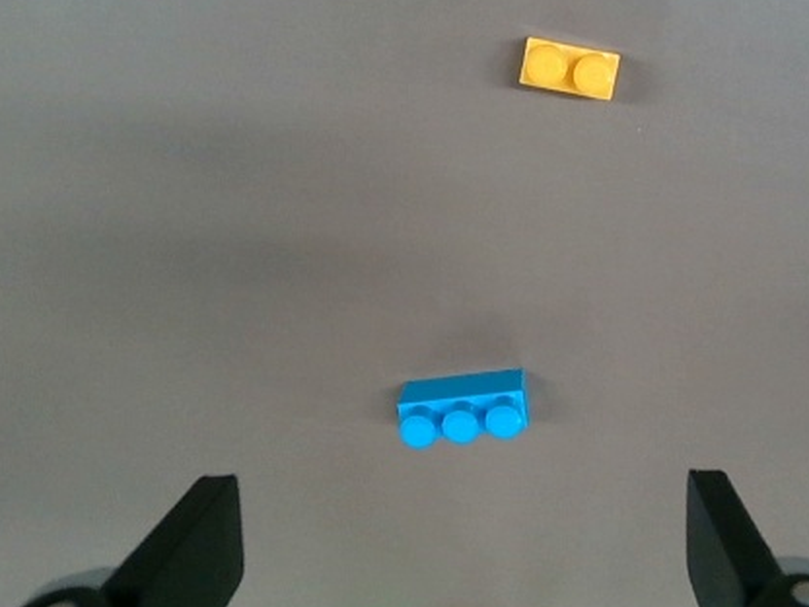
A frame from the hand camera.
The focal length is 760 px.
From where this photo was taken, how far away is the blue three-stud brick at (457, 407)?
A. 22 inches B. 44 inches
A
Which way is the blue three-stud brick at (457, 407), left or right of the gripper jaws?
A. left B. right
A
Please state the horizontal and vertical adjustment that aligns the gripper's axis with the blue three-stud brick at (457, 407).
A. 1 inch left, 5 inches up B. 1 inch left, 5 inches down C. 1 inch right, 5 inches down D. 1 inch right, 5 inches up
B
